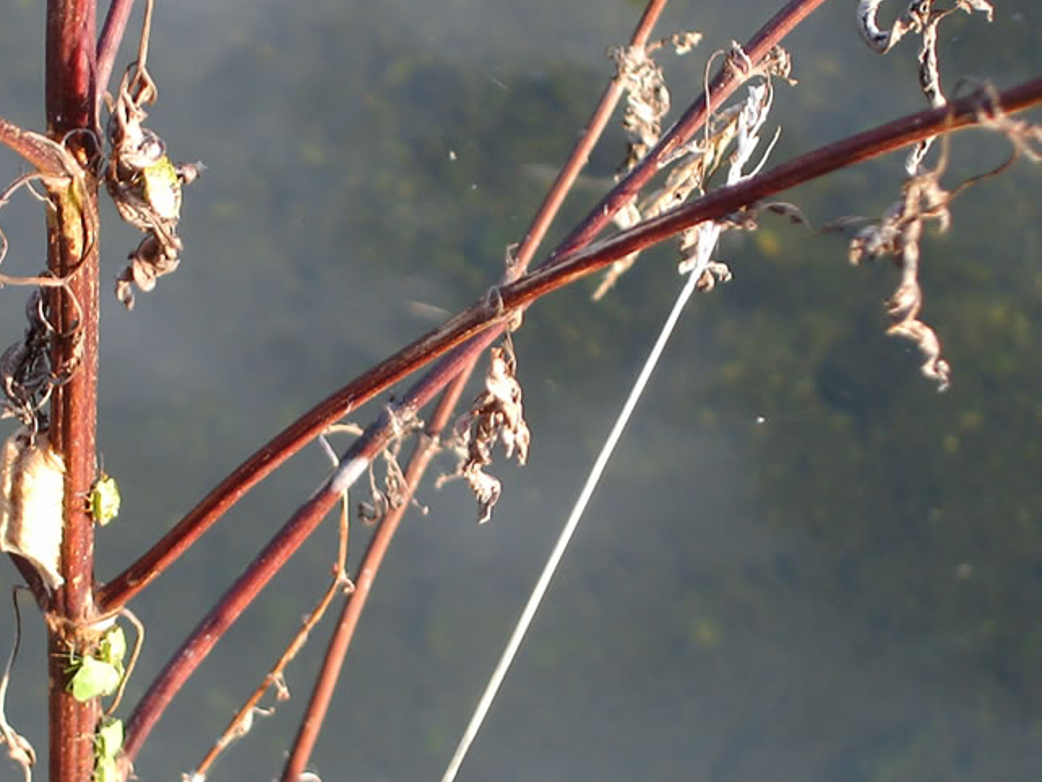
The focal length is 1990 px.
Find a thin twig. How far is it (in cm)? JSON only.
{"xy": [229, 729], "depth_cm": 43.7}
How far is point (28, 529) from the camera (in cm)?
36.7
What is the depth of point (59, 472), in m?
0.367
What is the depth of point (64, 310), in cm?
35.0
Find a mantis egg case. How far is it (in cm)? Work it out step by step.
Location: (31, 503)
Opposite edges: (23, 430), (52, 588)
Span in the image = sqrt((52 - 23)**2 + (588 - 430)**2) = 161 px
Real span ~ 2.9 cm
Depth = focal length * real span / span in the image = 1990 * 2.9 / 161 = 35.8 cm
